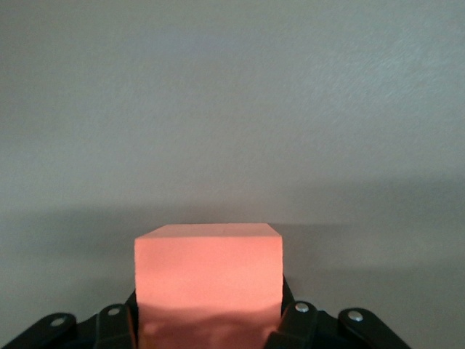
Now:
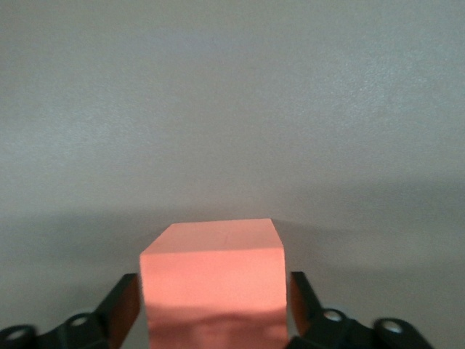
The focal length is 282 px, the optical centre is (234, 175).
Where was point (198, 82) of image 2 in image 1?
[224, 38]
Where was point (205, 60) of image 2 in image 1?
[231, 15]
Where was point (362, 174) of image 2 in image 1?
[394, 133]
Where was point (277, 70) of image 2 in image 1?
[305, 24]
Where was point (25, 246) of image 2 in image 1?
[47, 209]
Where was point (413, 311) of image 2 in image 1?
[444, 275]
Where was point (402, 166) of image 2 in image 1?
[436, 124]
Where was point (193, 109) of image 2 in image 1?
[219, 66]
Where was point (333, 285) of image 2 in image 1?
[362, 248]
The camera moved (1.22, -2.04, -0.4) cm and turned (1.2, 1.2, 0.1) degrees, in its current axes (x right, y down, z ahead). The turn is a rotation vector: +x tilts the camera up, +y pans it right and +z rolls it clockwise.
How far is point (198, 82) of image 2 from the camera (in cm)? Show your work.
Match in image 1: (224, 38)
Lens distortion: small
With the camera's turn undone = (224, 38) rotated by (-1.2, -1.2, -0.1) degrees = (218, 45)
Shift in y = 45 - 82 = -37 px
Pixels from centre = 45 - 175 = -130 px
Depth = (focal length * move down - pixels from centre * move ahead) / shift = (282 * (-2.04) - (-130) * (-0.4)) / (-37) = (-575.28 - 52) / (-37) = -627.28 / (-37) = 17.0 cm
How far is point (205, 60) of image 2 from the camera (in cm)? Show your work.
Match in image 1: (231, 15)
Lens distortion: small
With the camera's turn undone = (231, 15) rotated by (-1.2, -1.2, -0.1) degrees = (225, 23)
Shift in y = 23 - 60 = -37 px
Pixels from centre = 23 - 175 = -152 px
Depth = (focal length * move down - pixels from centre * move ahead) / shift = (282 * (-2.04) - (-152) * (-0.4)) / (-37) = (-575.28 - 60.8) / (-37) = -636.08 / (-37) = 17.2 cm
